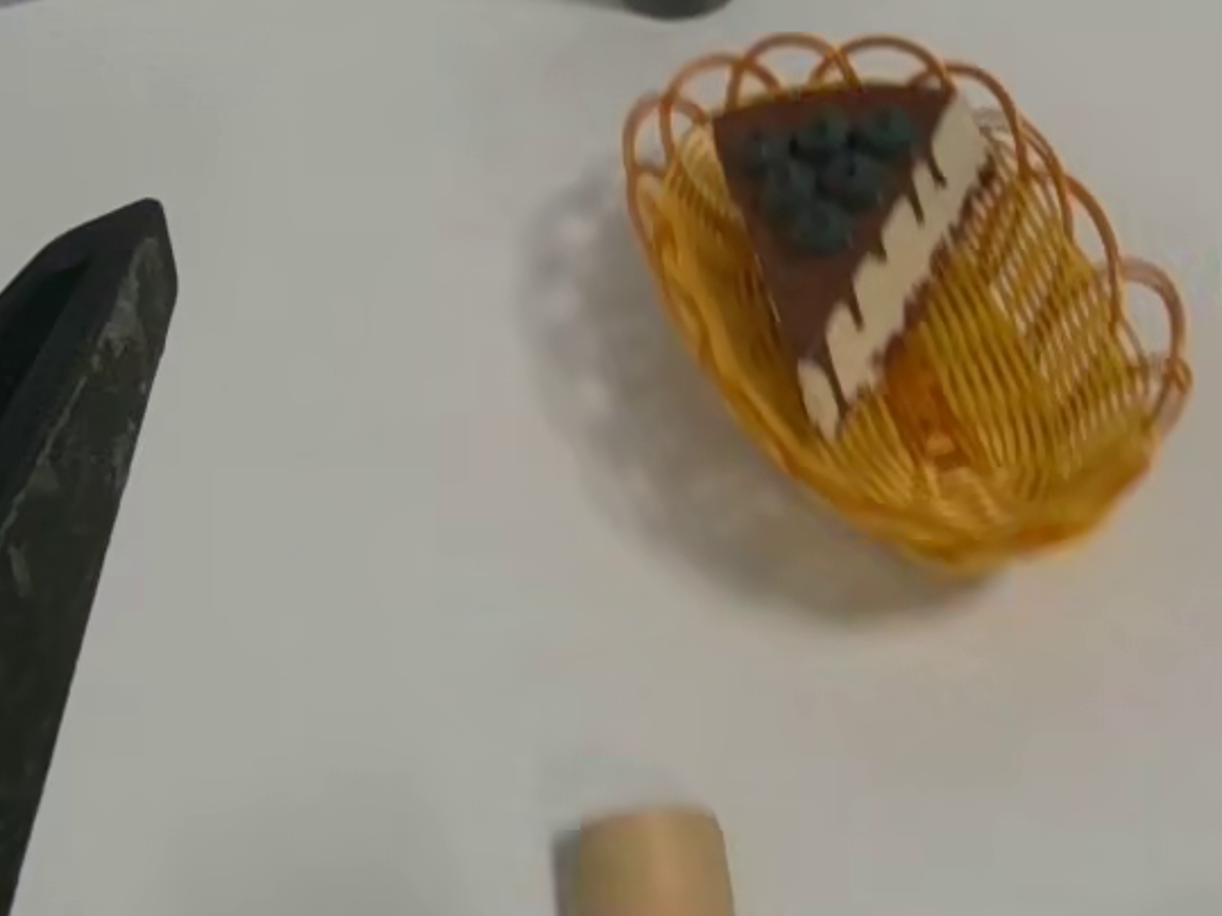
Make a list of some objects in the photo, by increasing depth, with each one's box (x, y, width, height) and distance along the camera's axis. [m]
- chocolate cake slice: [712, 84, 279, 354]; 0.369 m
- yellow wicker basket: [623, 34, 567, 537]; 0.381 m

